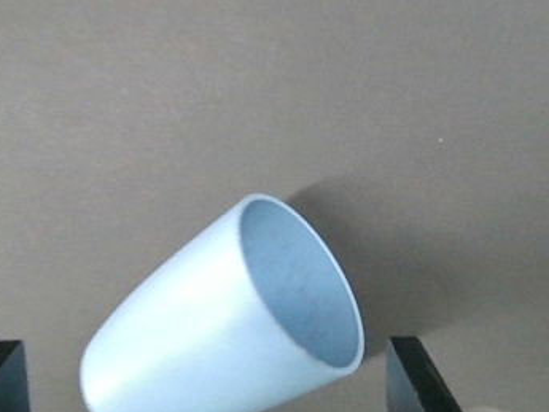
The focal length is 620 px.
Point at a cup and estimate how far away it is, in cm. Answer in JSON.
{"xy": [212, 347], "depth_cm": 20.5}
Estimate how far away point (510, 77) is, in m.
0.250
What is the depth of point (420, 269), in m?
0.267
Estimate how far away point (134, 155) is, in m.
0.301
